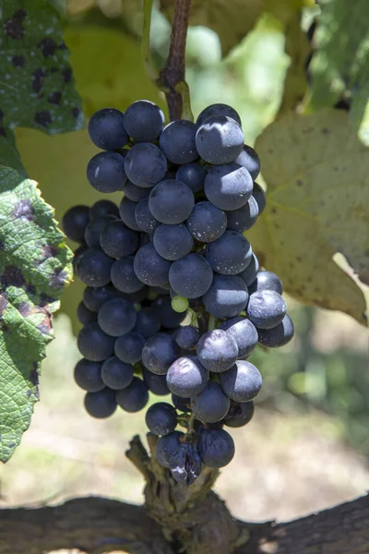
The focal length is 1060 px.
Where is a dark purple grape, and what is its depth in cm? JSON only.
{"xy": [186, 377], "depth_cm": 38.0}
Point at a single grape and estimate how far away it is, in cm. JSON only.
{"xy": [228, 186], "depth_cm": 37.6}
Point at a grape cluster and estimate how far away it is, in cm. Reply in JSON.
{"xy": [173, 281], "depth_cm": 38.4}
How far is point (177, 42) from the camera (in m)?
0.44
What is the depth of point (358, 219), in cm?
49.5
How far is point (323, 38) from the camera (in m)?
0.53
